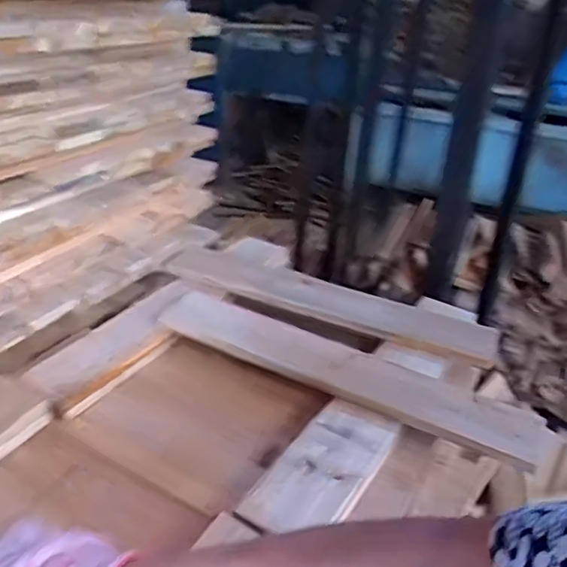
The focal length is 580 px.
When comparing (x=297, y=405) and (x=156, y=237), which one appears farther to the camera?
(x=156, y=237)

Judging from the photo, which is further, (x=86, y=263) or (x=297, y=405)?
(x=86, y=263)

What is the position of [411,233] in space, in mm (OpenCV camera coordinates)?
(441, -172, 2006)

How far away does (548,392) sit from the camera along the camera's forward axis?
6.003 feet

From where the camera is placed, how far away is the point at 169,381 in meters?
0.737

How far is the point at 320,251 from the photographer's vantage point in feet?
8.406

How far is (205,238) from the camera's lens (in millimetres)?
1048

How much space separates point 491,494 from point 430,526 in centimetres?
109.0

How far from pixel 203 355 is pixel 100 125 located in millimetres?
336

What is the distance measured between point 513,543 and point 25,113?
66.2 centimetres

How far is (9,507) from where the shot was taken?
53.4 centimetres

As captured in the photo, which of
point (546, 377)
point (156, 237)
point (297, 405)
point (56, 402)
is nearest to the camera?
point (56, 402)

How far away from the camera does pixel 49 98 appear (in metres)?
0.697

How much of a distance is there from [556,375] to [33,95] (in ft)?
5.550

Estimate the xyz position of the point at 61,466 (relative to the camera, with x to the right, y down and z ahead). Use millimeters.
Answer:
(-237, 195, 621)

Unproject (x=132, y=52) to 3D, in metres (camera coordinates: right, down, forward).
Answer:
(-0.206, -0.316, 0.796)

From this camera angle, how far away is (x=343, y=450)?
617 mm

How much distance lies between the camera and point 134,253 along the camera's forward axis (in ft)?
2.965

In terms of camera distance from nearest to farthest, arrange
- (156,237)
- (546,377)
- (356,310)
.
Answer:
(356,310) → (156,237) → (546,377)

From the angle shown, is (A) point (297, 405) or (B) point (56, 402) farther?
(A) point (297, 405)

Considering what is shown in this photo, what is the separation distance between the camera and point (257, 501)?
556mm

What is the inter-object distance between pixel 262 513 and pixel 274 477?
0.152ft

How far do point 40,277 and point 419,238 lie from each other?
1477 millimetres
